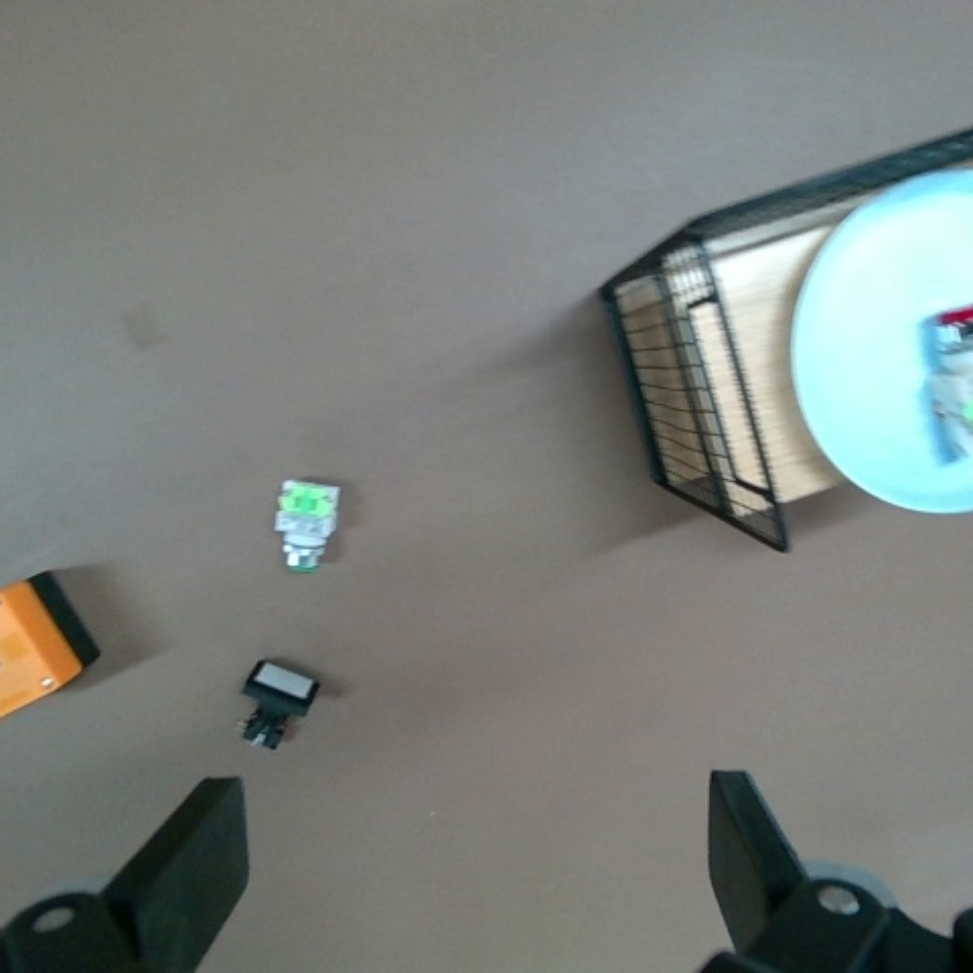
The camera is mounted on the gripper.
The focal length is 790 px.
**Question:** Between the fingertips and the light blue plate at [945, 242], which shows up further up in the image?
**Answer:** The light blue plate at [945, 242]

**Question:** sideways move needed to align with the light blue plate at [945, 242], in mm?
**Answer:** 240 millimeters right

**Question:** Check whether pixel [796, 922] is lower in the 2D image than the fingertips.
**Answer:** Yes

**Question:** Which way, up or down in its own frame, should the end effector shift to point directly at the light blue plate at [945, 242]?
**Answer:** Up

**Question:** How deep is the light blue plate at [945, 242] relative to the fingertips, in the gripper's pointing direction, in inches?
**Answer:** About 11.3 inches

